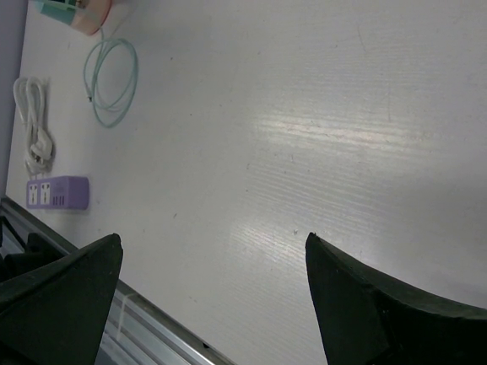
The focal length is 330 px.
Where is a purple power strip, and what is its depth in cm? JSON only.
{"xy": [67, 191], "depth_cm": 47.0}
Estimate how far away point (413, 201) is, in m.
0.216
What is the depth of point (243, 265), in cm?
30.3
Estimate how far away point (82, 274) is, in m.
0.108
